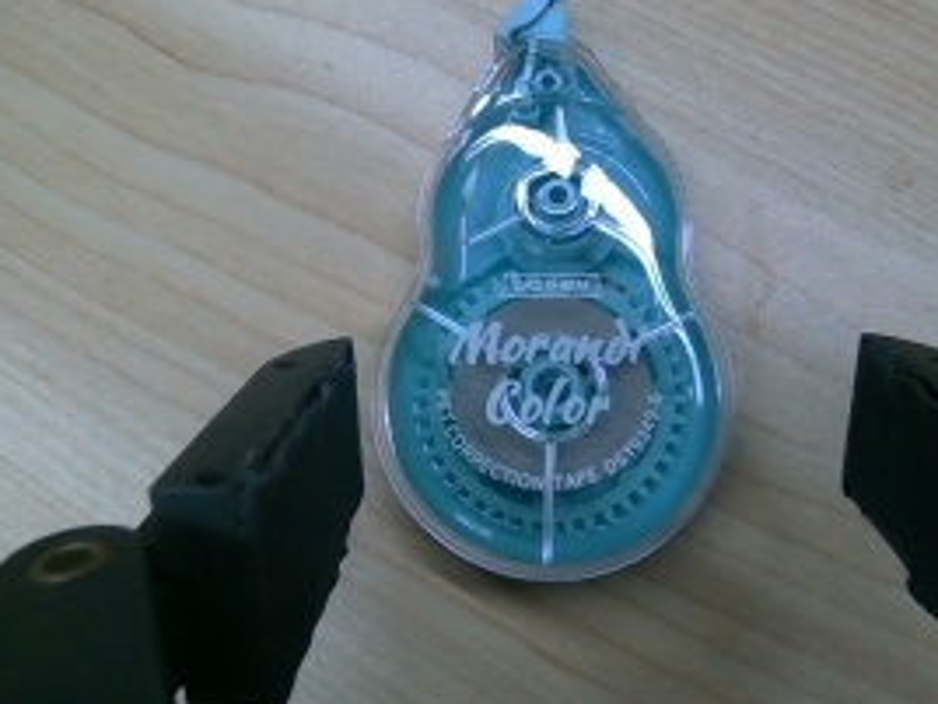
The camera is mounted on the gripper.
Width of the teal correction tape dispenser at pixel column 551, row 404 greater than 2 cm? yes
